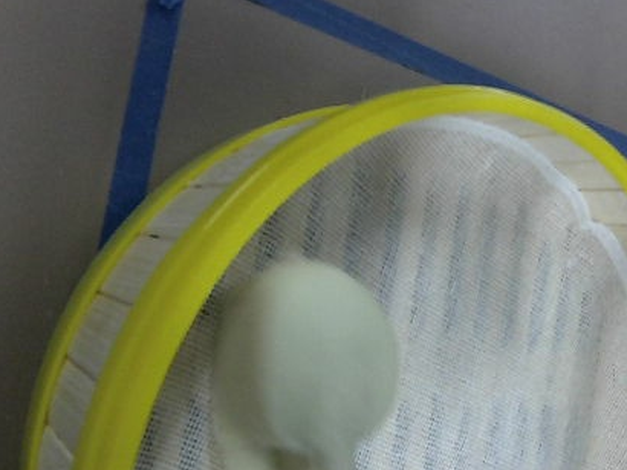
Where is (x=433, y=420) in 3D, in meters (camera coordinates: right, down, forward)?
(0.040, 0.061, 0.230)

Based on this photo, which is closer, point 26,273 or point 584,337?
point 26,273

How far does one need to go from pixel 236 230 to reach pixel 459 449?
130 millimetres

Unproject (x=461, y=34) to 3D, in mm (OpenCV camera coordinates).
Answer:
(54, -74, 260)

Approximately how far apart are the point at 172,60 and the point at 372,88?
6.9 cm

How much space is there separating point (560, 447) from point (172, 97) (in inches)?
7.24

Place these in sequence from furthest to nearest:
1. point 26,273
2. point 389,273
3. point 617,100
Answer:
point 617,100, point 389,273, point 26,273

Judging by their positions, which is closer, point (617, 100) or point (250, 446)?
point (250, 446)

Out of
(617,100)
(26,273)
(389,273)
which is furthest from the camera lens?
(617,100)

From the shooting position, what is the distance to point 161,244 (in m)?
0.167

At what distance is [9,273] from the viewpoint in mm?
187

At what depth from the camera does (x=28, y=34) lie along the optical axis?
188mm

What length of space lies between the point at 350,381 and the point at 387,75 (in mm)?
108

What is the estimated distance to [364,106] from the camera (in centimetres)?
17.0

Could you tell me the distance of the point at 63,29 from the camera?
19.2 centimetres

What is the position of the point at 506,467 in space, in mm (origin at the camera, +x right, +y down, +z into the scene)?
(69, 83, 245)

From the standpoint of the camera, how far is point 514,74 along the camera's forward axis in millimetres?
275

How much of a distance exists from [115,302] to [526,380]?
15.1 cm

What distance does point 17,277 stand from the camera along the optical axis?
18.8 cm

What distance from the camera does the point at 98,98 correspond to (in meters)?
0.197

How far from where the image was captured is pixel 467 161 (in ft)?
0.738

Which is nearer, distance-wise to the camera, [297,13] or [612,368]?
[297,13]

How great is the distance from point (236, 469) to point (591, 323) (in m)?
0.143
